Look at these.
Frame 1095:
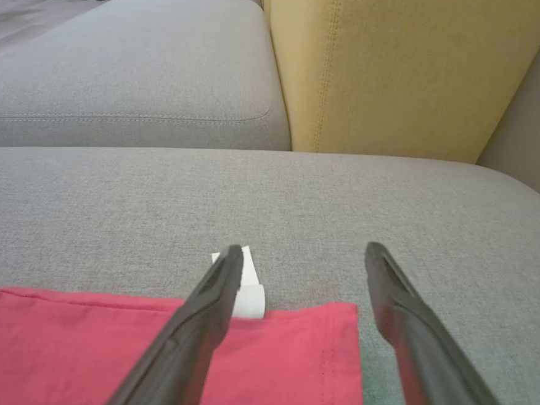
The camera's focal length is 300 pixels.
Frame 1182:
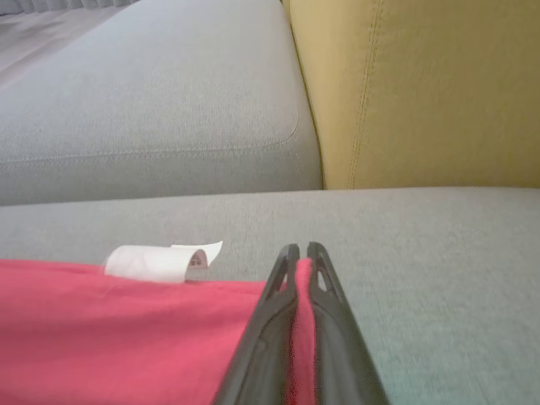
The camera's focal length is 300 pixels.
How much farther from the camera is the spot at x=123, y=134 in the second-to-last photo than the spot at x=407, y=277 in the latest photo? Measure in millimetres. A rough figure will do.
285 millimetres
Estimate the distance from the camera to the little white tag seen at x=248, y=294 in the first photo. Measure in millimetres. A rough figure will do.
~173 millimetres
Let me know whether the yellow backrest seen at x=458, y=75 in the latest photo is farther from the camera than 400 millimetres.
no
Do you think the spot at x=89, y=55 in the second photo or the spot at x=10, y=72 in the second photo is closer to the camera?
the spot at x=89, y=55 in the second photo
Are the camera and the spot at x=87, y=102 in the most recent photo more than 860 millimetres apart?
no
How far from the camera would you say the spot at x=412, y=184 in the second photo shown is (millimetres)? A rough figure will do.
~367 millimetres
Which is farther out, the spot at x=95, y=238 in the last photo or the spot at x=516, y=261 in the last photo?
the spot at x=95, y=238 in the last photo
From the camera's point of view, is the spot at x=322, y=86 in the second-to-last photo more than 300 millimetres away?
yes
